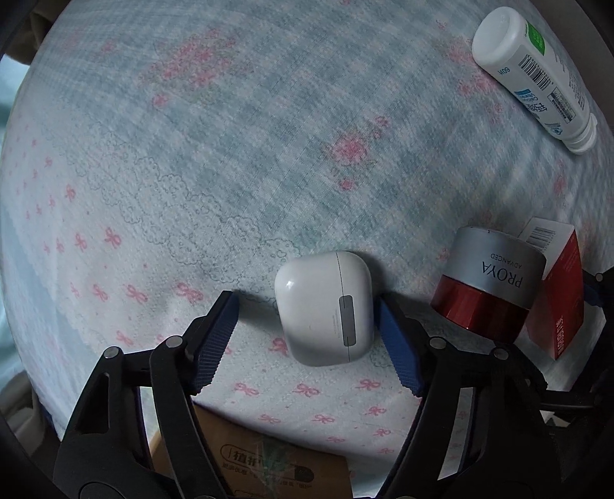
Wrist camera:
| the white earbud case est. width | 0.042 metres |
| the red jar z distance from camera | 0.072 metres |
